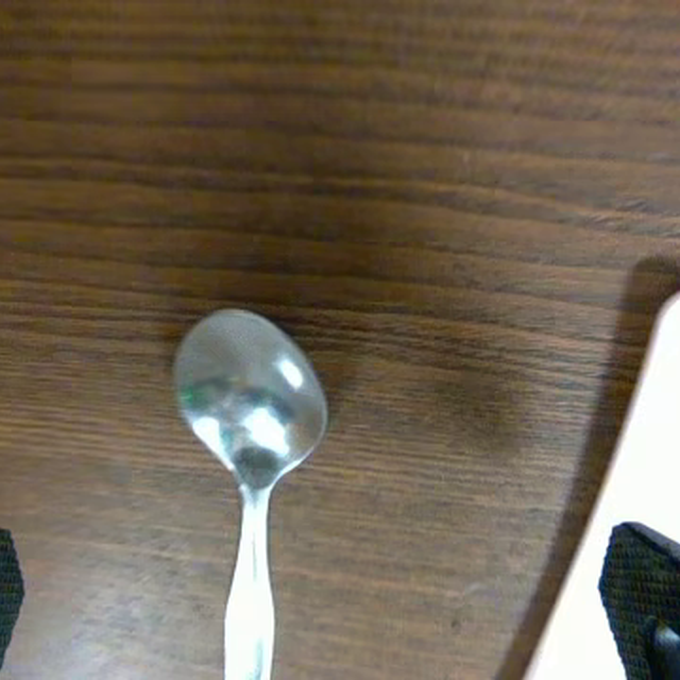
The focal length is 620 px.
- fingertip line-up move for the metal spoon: Left by 1.0 cm and up by 1.5 cm.
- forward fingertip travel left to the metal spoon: 2.3 cm.
